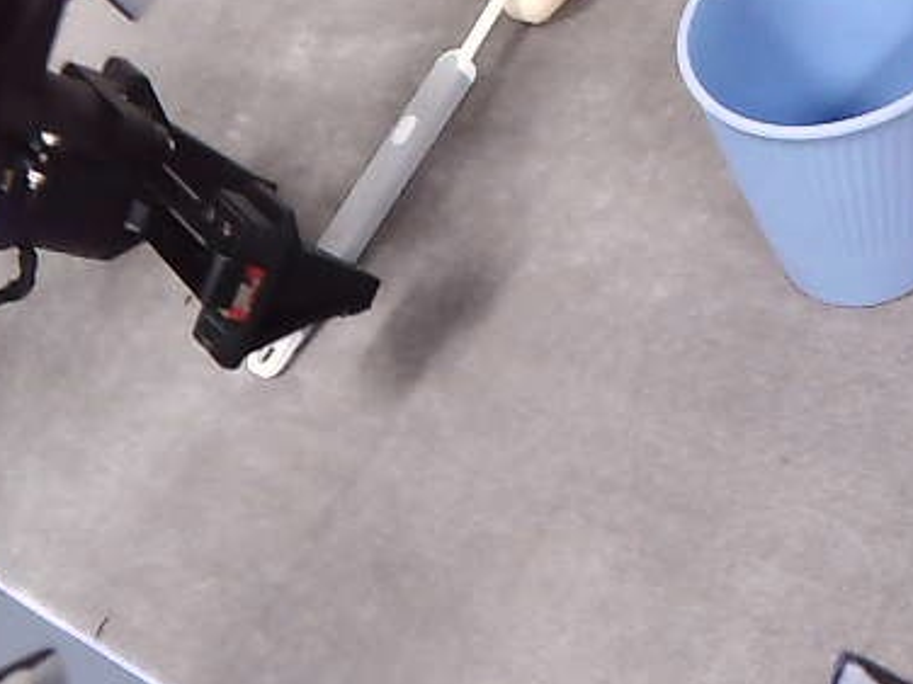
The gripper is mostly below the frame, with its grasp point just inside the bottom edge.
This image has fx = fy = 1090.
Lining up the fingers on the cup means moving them 120 millimetres right and 73 millimetres up.
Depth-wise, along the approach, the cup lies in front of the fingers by 259 millimetres.
